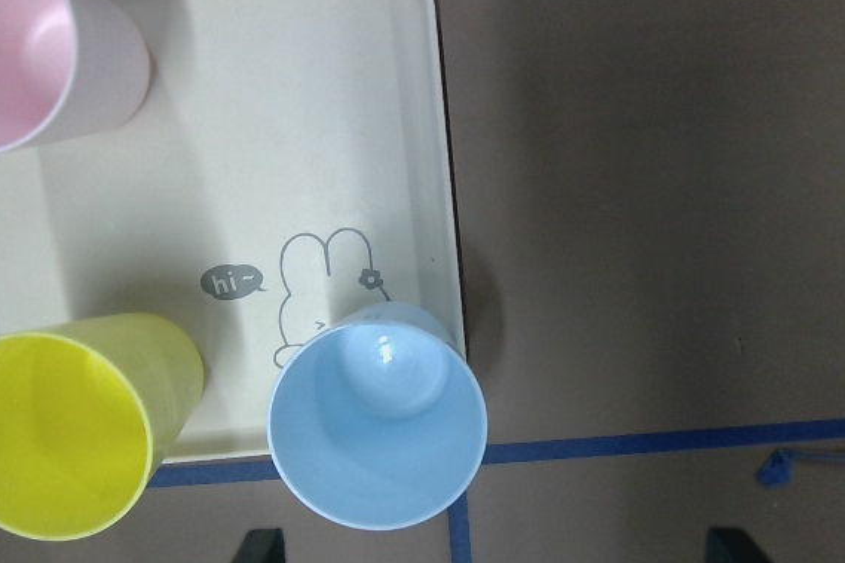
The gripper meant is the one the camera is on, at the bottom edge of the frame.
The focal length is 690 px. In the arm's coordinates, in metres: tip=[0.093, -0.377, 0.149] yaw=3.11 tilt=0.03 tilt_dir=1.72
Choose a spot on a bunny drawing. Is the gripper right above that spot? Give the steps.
Bunny drawing: pixel (330, 274)
Where the gripper would land: (482, 421)
Offset right in the image ~ -0.065 m
Offset up in the image ~ 0.046 m
Image right, in the arm's axes = (cos(yaw), sin(yaw)) = (cos(3.11), sin(3.11)) = (-1.000, 0.032)
Image up, in the arm's axes = (-sin(yaw), cos(yaw)) = (-0.032, -1.000)
Move = offset right * image right + offset up * image up = -0.065 * (-1.000, 0.032) + 0.046 * (-0.032, -1.000) = (0.064, -0.048) m
Goal = tip + move = (0.093, -0.377) + (0.064, -0.048) = (0.157, -0.425) m
Distance to move = sqrt(0.064**2 + (-0.048)**2) = 0.080 m
Lined up (within 0.02 m)? 0.080 >= 0.02, so no
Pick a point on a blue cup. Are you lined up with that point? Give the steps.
Blue cup: pixel (376, 407)
Where the gripper would land: (482, 421)
Offset right in the image ~ -0.046 m
Offset up in the image ~ -0.018 m (measured in the arm's xy plane; from this camera angle, the point appears above the landing spot)
Image right, in the arm's axes = (cos(yaw), sin(yaw)) = (cos(3.11), sin(3.11)) = (-1.000, 0.032)
Image up, in the arm's axes = (-sin(yaw), cos(yaw)) = (-0.032, -1.000)
Move = offset right * image right + offset up * image up = -0.046 * (-1.000, 0.032) + (-0.018) * (-0.032, -1.000) = (0.047, 0.017) m
Goal = tip + move = (0.093, -0.377) + (0.047, 0.017) = (0.140, -0.360) m
Distance to move = sqrt(0.047**2 + 0.017**2) = 0.050 m
Lined up (within 0.02 m)? 0.050 >= 0.02, so no
